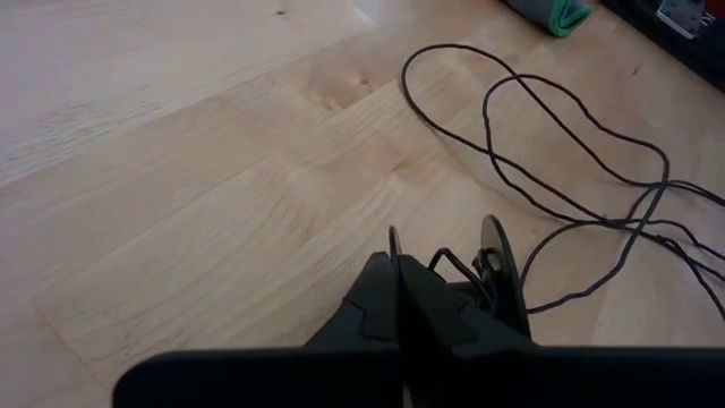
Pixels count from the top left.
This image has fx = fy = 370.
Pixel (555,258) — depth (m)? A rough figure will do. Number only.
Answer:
0.20
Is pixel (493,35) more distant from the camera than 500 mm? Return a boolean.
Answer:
False
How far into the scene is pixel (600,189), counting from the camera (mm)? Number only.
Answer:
250
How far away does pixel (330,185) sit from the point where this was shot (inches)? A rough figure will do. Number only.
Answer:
7
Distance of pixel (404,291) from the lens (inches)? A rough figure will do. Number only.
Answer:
3
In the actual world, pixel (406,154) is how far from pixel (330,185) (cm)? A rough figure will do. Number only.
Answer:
5
